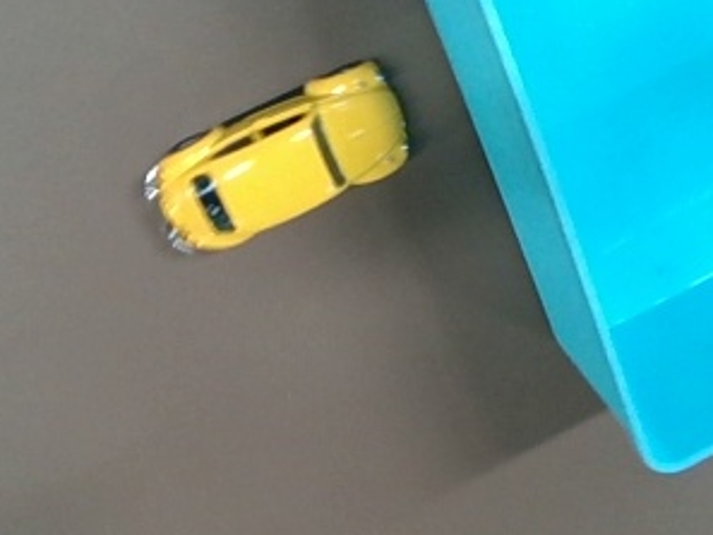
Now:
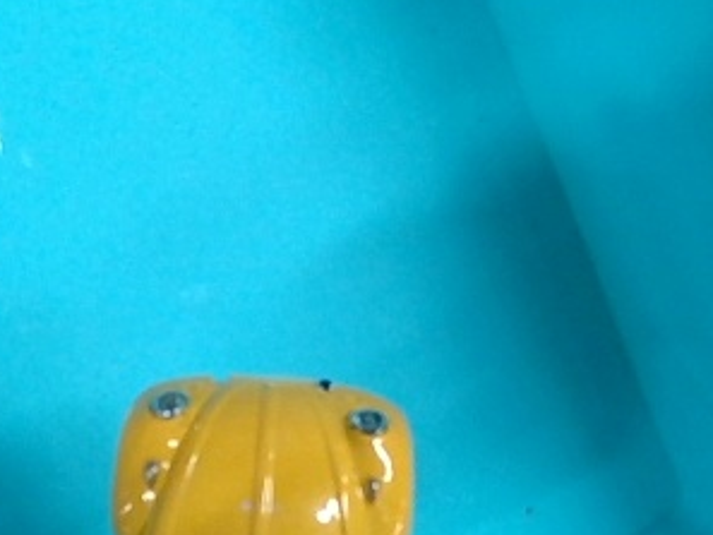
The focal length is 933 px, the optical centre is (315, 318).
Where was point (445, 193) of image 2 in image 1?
out of view
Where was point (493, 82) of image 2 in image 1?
out of view
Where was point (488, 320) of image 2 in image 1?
out of view
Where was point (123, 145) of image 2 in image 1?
out of view
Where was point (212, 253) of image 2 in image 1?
out of view
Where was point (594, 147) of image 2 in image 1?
out of view
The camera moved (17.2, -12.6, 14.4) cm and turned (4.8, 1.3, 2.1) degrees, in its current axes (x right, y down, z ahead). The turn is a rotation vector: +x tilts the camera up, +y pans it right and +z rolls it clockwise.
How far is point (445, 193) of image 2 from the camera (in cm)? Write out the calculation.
Match in image 1: out of view, so can't triangulate
Depth by eye ≈ 28.0 cm
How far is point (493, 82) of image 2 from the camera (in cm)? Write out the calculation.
Match in image 1: out of view, so can't triangulate
Depth by eye ≈ 27.2 cm
